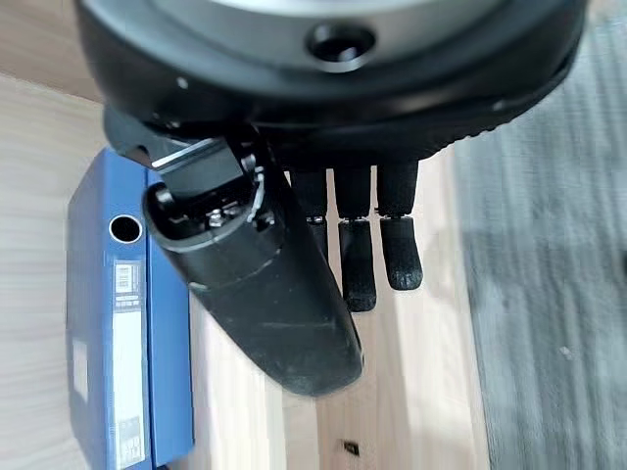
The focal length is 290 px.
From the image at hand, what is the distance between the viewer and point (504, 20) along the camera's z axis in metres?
0.044

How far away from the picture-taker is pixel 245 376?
20.8 centimetres

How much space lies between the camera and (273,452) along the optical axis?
0.195 meters

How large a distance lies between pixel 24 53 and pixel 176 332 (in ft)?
1.174

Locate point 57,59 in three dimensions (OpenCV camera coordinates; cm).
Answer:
(-29.5, -21.4, 33.9)

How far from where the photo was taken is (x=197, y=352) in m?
0.260

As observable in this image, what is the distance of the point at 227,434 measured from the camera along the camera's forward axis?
0.726 feet

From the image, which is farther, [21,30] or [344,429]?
[344,429]

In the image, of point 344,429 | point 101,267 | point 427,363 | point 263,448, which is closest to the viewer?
point 263,448

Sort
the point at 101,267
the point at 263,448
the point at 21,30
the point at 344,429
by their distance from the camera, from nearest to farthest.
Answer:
the point at 263,448
the point at 101,267
the point at 21,30
the point at 344,429

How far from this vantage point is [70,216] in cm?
35.5

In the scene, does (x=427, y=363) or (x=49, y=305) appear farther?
(x=427, y=363)

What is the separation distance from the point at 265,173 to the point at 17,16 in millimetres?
406

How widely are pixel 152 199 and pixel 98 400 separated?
26.7 centimetres

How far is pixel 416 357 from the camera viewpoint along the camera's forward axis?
46.2 centimetres

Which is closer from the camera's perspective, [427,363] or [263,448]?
[263,448]

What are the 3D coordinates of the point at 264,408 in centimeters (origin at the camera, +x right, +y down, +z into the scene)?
(-3.2, 10.9, 19.5)

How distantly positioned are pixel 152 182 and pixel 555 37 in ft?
0.929

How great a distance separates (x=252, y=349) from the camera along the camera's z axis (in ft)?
0.243

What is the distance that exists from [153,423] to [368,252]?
241 mm

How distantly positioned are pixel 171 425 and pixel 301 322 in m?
0.259

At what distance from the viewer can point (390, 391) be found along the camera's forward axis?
1.595 ft

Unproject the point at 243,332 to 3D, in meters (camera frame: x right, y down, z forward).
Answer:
(-0.016, 0.021, 0.071)
